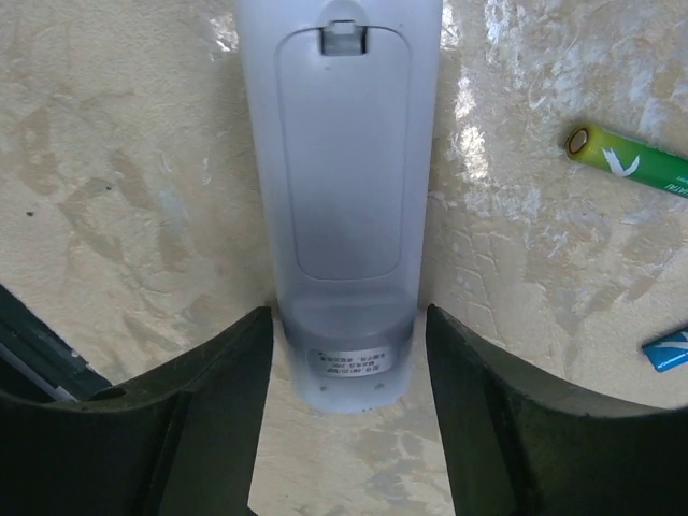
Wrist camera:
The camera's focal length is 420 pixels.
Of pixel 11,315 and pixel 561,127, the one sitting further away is pixel 11,315.
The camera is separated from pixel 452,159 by 0.121m.
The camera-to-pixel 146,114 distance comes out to 0.113m.
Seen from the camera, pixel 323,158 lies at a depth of 0.094m.
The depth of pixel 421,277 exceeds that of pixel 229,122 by 0.031m.
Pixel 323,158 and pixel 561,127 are 0.069m apart.
